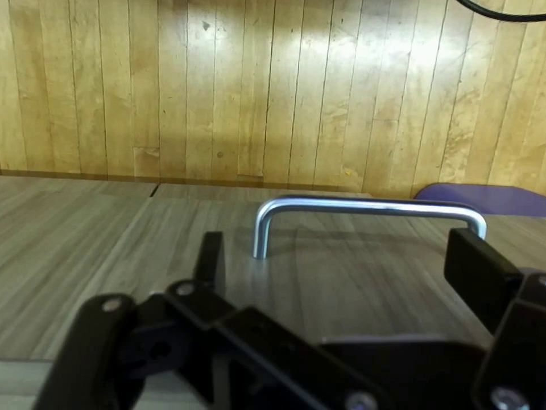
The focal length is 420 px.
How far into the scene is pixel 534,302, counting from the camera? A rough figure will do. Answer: That's 0.10 m.
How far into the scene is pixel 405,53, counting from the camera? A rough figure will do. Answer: That's 0.88 m.
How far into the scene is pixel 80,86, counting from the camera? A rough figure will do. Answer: That's 0.85 m.
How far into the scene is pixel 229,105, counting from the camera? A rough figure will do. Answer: That's 0.88 m.
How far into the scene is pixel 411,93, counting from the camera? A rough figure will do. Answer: That's 0.90 m.
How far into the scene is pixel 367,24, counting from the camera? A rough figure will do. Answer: That's 0.85 m.
